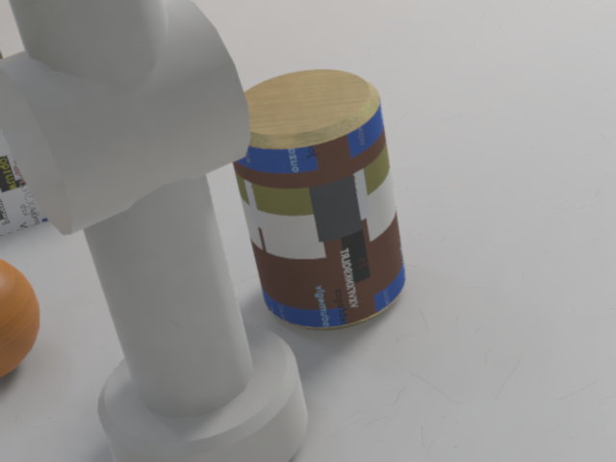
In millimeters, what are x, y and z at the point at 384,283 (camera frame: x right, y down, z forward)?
(37, 26, 540)

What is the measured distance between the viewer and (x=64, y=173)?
0.370m

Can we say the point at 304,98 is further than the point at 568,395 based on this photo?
Yes

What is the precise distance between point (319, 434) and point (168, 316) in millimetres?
100

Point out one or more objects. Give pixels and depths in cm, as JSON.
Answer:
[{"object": "can", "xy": [320, 199], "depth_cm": 50.2}]

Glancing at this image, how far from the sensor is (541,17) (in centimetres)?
82.2

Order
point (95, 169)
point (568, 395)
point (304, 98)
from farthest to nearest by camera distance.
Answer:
point (304, 98) → point (568, 395) → point (95, 169)

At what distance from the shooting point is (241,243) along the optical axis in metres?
0.628

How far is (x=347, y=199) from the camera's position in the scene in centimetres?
50.6

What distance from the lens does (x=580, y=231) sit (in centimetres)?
58.2

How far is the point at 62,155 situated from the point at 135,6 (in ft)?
0.182

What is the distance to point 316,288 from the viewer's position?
1.735 ft

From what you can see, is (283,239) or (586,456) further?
(283,239)

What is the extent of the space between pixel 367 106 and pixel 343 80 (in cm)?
3.1

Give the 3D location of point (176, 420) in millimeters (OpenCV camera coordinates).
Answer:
(-54, 78, 456)

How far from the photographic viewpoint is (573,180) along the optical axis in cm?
62.6

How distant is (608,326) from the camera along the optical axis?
51.4 centimetres

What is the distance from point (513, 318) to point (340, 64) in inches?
13.07
